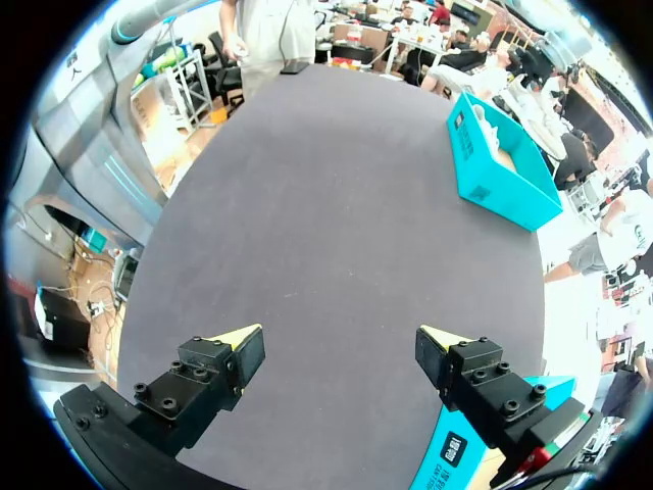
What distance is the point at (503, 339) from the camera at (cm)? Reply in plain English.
The estimated depth of the point at (503, 339) from the camera is 33.1 cm.
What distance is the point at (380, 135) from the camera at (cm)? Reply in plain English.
The estimated depth of the point at (380, 135) from the camera is 48.9 cm.
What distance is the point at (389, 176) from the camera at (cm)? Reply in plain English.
The estimated depth of the point at (389, 176) from the camera is 43.8 cm.
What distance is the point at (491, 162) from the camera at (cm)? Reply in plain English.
The estimated depth of the point at (491, 162) from the camera is 32.6 cm.
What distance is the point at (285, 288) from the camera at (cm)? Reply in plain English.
The estimated depth of the point at (285, 288) from the camera is 32.8 cm.
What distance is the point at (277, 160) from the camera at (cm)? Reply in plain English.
The estimated depth of the point at (277, 160) from the camera is 42.1 cm.
